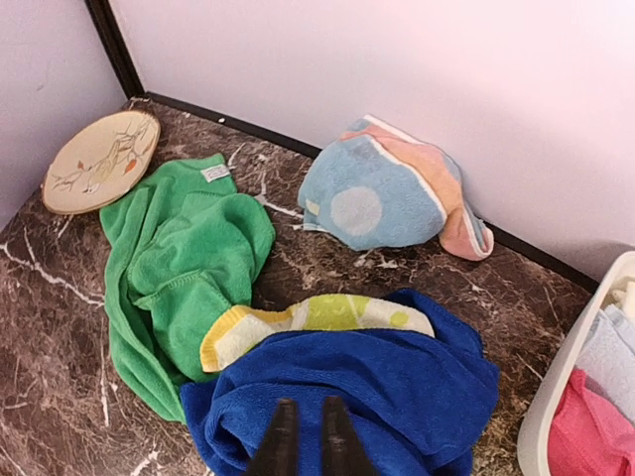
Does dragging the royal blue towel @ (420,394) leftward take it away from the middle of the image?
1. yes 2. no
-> 2.
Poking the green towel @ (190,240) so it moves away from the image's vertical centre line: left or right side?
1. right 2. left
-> 1.
